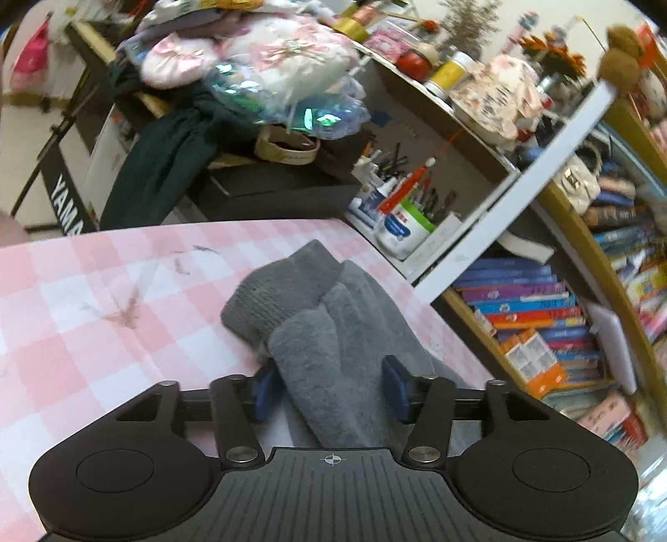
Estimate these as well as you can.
### I want to know how far point (150, 215) is from the camera. [cm] No need to be exact. Format: JSON
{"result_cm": 27}

### In this photo, does point (221, 239) lie less than 10 centimeters from the point the shot was taken from? Format: JSON
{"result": false}

### Pick the nearer of point (435, 179) and point (152, 496). Format: JSON
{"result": "point (152, 496)"}

### Where along the depth axis is point (494, 77), counting from the camera, in cm? No need to be exact. Format: JSON
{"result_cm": 40}

### How far from point (494, 77) is point (477, 212), in cm? No need to be exact. Format: JSON
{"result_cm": 26}

